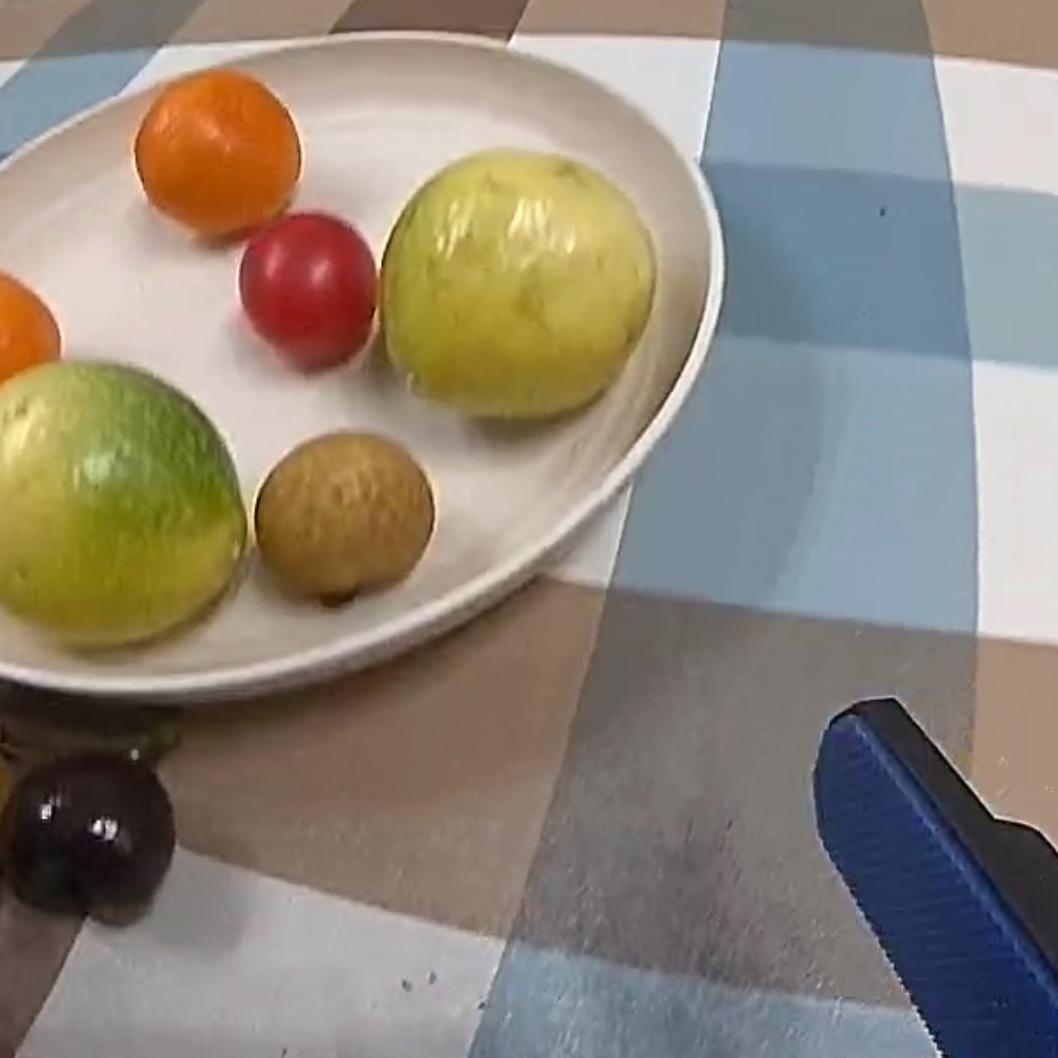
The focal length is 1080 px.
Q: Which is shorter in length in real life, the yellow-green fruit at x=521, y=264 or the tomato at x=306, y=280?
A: tomato
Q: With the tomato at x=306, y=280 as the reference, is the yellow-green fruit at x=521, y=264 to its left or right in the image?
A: right
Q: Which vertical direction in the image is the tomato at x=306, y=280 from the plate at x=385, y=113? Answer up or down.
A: down
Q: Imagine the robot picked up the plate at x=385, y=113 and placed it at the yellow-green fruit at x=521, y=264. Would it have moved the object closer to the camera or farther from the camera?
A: closer
